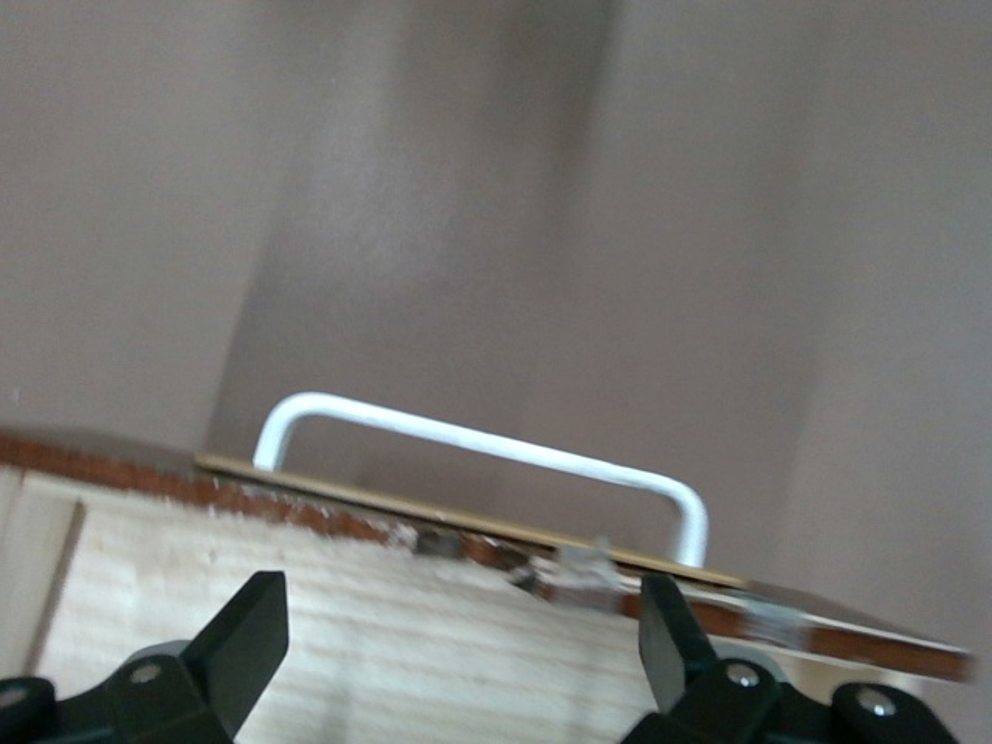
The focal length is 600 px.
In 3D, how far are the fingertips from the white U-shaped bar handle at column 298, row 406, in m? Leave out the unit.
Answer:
0.226
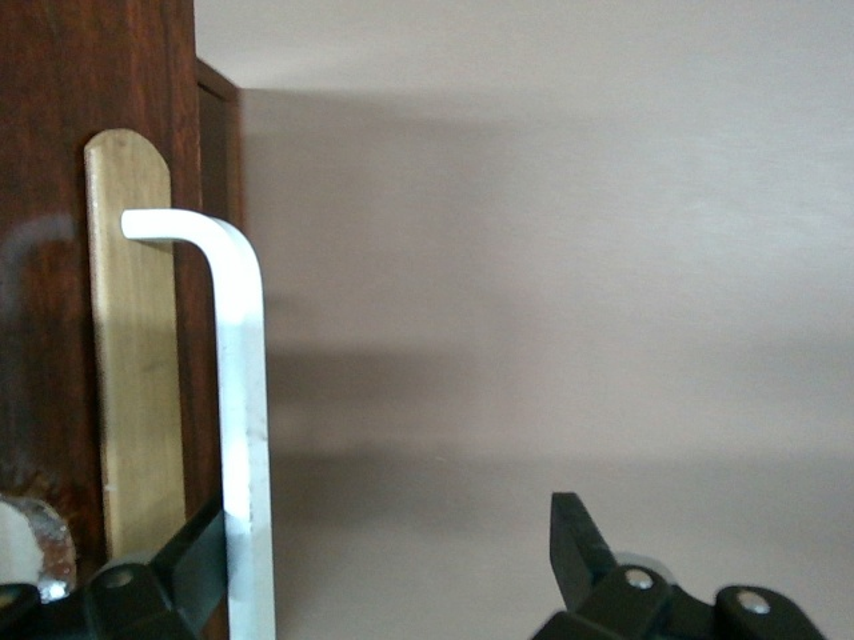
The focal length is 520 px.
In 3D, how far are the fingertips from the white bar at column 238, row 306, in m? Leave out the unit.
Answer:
0.087
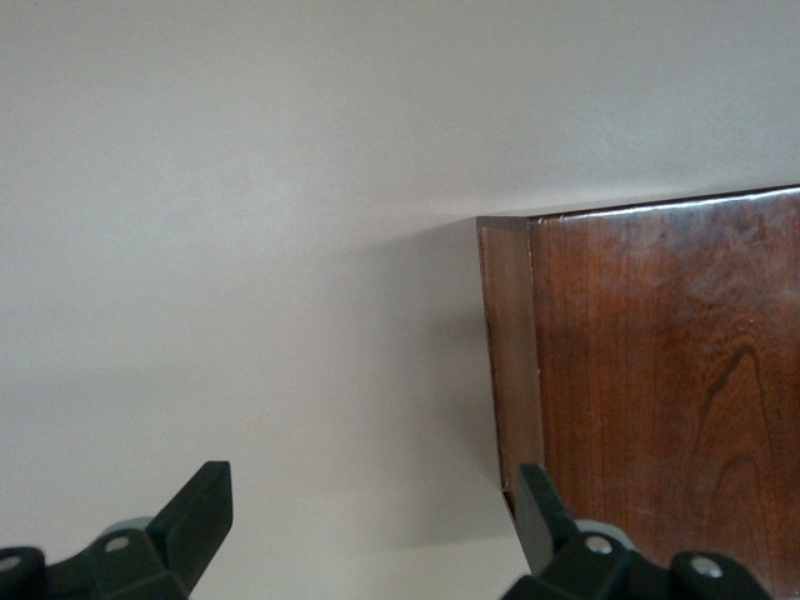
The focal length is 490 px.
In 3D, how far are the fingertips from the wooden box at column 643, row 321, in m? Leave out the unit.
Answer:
0.271
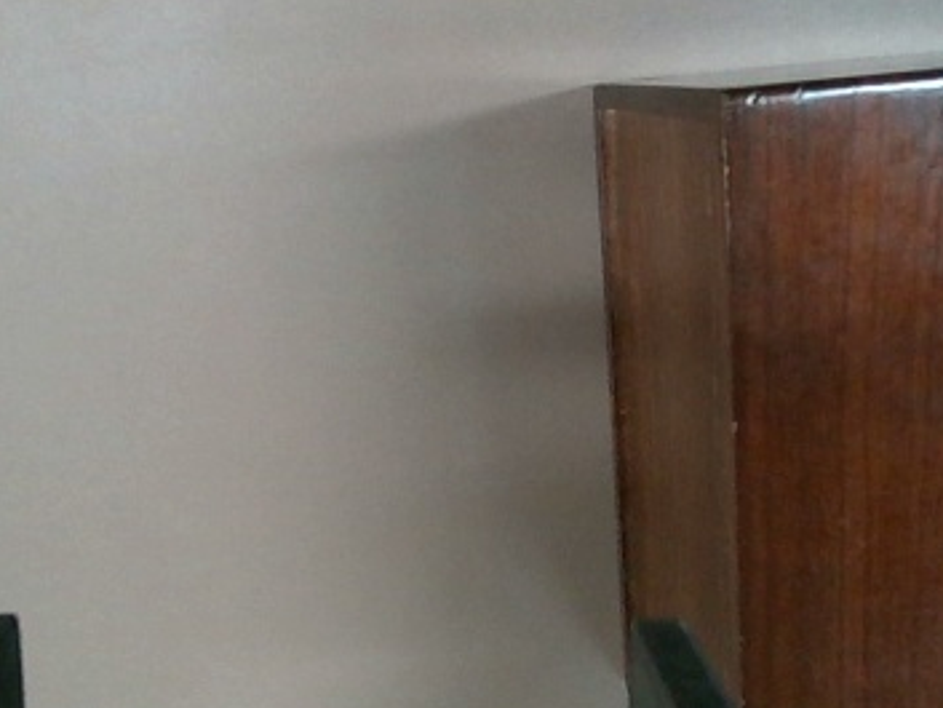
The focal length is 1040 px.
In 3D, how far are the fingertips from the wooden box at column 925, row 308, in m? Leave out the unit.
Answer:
0.267
